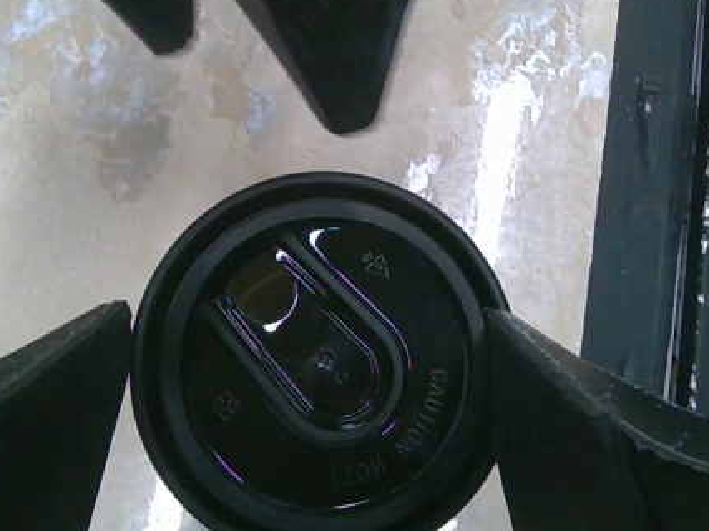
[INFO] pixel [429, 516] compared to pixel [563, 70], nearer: pixel [429, 516]
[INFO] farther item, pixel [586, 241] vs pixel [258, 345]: pixel [586, 241]
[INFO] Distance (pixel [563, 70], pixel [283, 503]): 20.9 cm
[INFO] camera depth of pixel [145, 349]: 14.1 cm
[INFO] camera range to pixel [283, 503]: 13.7 cm
